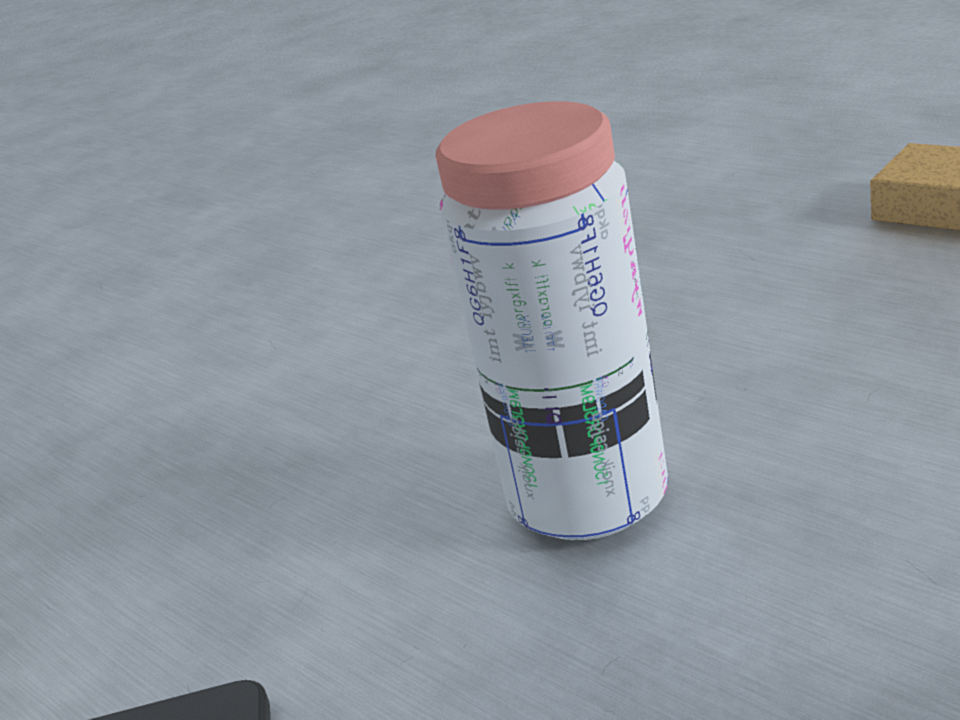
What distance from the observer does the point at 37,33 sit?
1.450 metres

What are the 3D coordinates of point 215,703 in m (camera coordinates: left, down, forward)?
(0.085, 0.111, 0.387)

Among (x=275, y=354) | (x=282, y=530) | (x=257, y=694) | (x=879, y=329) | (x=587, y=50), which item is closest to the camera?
(x=257, y=694)

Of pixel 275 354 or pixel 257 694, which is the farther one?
pixel 275 354

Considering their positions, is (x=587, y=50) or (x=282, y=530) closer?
(x=282, y=530)

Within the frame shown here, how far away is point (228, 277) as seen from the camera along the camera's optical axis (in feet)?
2.303

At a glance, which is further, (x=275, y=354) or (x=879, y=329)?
(x=275, y=354)

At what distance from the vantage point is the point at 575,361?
39.0 cm

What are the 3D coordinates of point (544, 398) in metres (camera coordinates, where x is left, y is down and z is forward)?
(-0.021, 0.013, 0.398)

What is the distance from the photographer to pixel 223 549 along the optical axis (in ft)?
1.548

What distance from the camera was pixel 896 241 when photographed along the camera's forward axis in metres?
0.583

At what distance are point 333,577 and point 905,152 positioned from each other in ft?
1.221

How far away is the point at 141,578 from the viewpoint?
46.6cm

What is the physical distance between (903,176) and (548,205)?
11.61 inches

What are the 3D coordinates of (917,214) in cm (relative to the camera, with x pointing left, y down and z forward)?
(-21.5, -7.2, 58.9)

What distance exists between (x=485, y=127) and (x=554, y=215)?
4.6 cm

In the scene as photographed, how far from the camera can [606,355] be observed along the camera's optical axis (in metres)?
0.393

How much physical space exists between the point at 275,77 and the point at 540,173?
2.488ft

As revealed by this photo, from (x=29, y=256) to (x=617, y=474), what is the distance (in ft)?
1.727

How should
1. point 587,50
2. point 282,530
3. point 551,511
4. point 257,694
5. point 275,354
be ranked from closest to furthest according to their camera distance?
point 257,694, point 551,511, point 282,530, point 275,354, point 587,50

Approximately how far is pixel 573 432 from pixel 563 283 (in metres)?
0.056

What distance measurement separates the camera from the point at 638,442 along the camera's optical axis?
416 millimetres

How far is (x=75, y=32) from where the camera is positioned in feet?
4.629
